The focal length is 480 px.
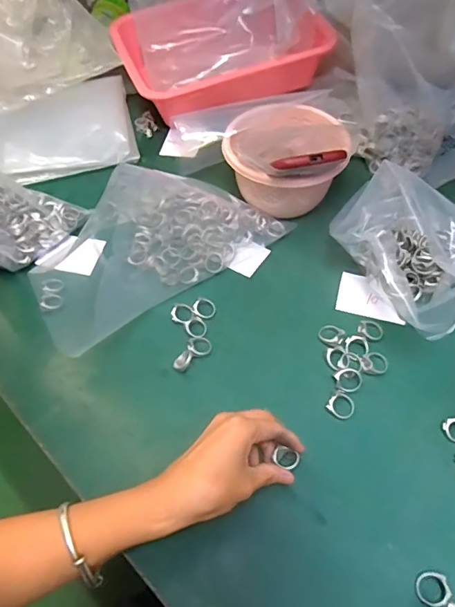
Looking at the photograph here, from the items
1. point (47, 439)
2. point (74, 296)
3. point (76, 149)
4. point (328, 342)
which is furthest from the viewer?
point (76, 149)

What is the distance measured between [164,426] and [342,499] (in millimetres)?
176

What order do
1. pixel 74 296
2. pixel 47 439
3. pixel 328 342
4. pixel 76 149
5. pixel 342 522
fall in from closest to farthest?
pixel 342 522 → pixel 47 439 → pixel 328 342 → pixel 74 296 → pixel 76 149

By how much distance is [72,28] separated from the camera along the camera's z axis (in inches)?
28.70

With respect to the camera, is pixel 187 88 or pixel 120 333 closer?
pixel 120 333

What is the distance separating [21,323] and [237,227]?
0.892 feet

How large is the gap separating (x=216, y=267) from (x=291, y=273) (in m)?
0.089

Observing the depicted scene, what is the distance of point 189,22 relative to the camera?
75.5 cm

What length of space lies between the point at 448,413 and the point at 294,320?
7.00 inches

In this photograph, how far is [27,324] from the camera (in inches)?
20.72

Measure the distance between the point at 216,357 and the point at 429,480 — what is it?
22.9 cm

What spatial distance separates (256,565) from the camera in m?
0.388

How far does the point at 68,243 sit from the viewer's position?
583 millimetres

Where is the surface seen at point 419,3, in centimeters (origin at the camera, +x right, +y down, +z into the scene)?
(28.6, -44.6, 71.2)

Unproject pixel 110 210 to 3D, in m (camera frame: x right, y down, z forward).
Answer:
(-0.145, -0.116, 0.595)

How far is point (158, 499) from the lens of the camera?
1.138 feet

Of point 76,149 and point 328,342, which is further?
point 76,149

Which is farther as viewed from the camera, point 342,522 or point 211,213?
point 211,213

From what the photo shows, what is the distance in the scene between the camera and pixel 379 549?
0.388 meters

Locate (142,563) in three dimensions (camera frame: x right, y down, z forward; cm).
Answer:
(-6.9, 21.0, 38.6)

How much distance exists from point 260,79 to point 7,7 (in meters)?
0.407

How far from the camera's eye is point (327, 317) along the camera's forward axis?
0.527m

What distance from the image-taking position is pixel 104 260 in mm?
572
